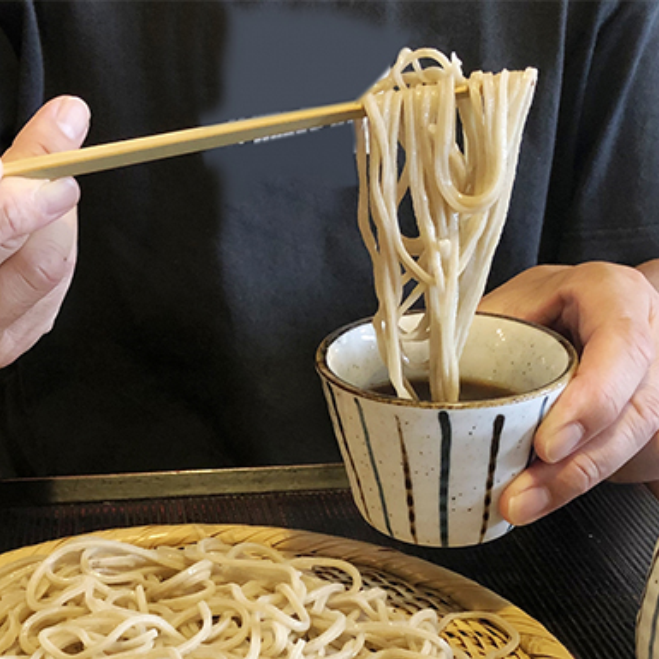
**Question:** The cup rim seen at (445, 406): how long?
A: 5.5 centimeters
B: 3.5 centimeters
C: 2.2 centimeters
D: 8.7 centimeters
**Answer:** D

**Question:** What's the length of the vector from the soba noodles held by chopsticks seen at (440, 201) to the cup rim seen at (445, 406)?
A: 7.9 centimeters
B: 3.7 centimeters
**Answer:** A

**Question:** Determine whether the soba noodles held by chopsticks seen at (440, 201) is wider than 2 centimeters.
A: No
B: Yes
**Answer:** B

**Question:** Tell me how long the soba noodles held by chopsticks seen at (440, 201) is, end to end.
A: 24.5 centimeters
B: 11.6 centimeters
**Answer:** B

